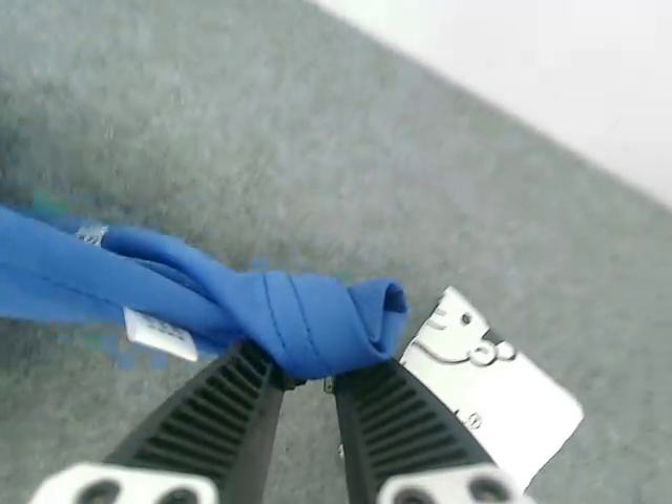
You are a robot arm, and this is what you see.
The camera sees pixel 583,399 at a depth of 17.5 inches.
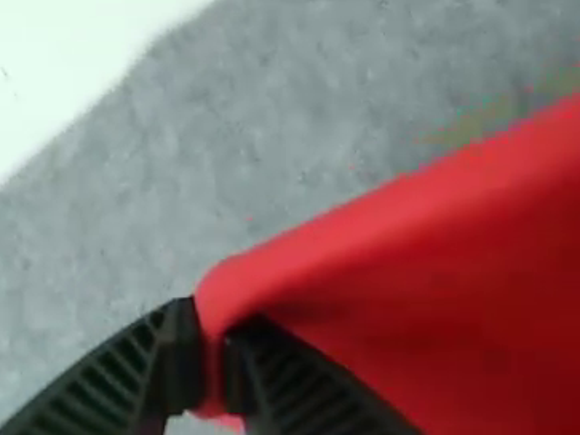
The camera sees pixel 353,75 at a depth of 12.1 inches.
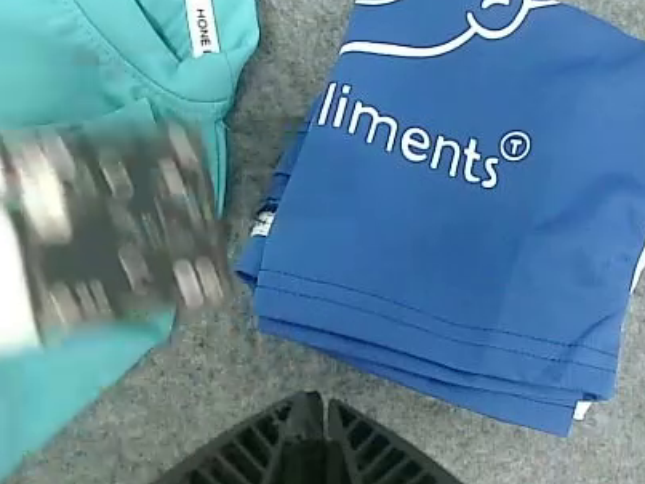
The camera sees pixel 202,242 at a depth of 5.8 inches.
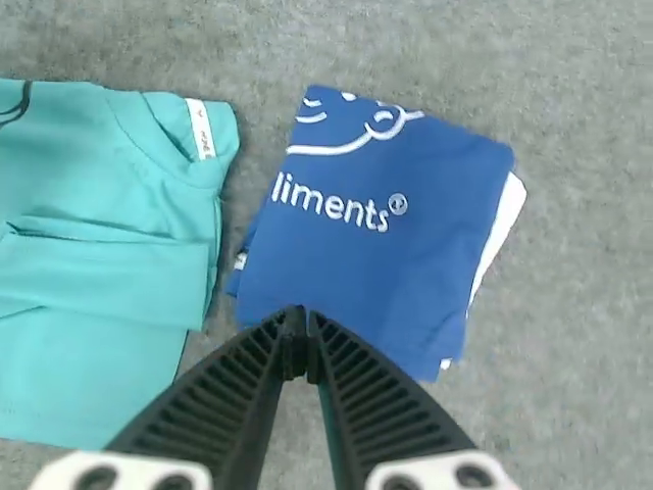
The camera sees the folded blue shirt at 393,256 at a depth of 11.6 inches.
